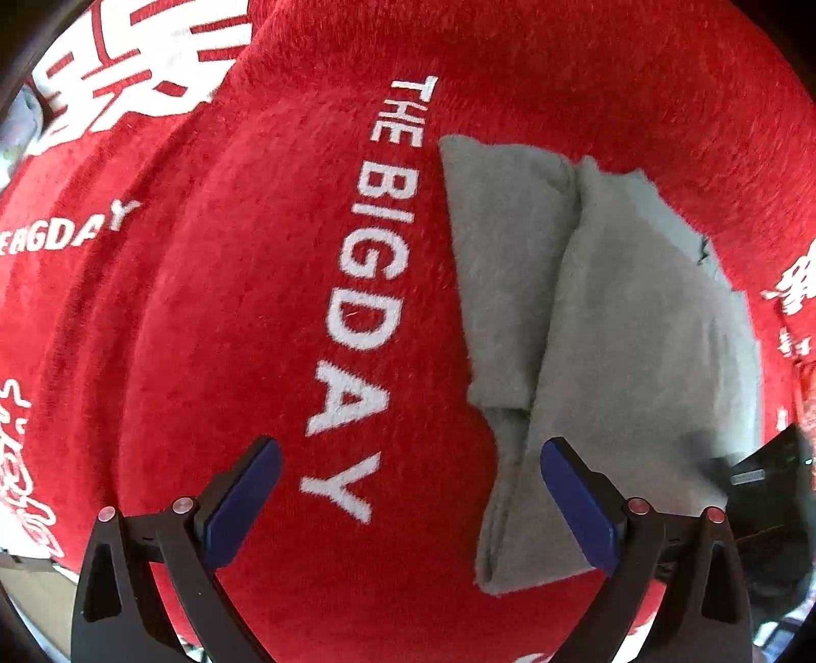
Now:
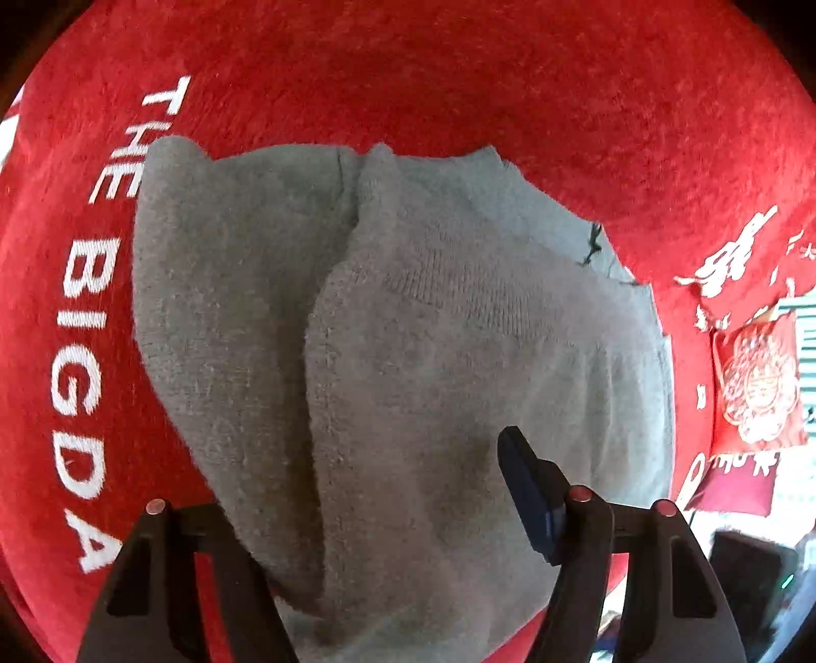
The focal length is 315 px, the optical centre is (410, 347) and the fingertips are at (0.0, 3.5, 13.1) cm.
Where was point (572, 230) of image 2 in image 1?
[690, 237]
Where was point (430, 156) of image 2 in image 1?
[605, 170]
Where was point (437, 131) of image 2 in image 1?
[608, 152]
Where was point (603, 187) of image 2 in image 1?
[709, 206]
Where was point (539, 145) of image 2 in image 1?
[668, 170]
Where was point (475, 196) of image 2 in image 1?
[635, 202]
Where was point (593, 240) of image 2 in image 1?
[703, 249]
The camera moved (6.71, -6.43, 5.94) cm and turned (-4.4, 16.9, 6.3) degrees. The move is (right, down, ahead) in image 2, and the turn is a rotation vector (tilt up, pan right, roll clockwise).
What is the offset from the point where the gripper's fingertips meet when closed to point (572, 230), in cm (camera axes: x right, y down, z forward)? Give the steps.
Same point in image 1: (690, 237)
Lens distortion: too large to triangulate
Depth by eye ≈ 20.2 cm
Right of the camera ≈ 12.2 cm
Down from the camera ≈ -8.8 cm
Offset = (right, down, depth) − fingertips = (12.2, -8.8, 20.2) − (0.0, 3.5, 13.1) = (12.2, -12.3, 7.1) cm
Between the fingers? no
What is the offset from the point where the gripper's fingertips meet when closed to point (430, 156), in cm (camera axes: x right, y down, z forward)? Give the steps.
Same point in image 1: (605, 170)
Lens distortion: too large to triangulate
Depth by eye ≈ 15.5 cm
Right of the camera ≈ 1.1 cm
Down from the camera ≈ -10.9 cm
Offset = (right, down, depth) − fingertips = (1.1, -10.9, 15.5) − (0.0, 3.5, 13.1) = (1.1, -14.4, 2.4) cm
Between the fingers? no
